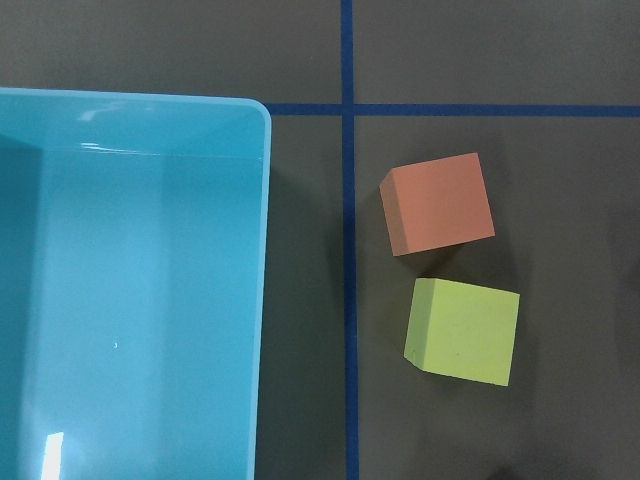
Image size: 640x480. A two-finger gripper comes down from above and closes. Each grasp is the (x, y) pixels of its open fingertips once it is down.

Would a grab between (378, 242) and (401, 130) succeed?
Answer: No

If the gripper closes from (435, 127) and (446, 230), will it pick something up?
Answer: No

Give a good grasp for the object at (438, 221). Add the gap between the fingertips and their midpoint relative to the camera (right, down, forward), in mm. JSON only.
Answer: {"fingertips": [[423, 155], [442, 261]], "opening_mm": 83, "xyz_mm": [86, -26, 355]}

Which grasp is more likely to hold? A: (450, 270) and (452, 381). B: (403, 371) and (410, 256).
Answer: A

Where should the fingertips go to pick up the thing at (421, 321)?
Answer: [[454, 386], [458, 269]]

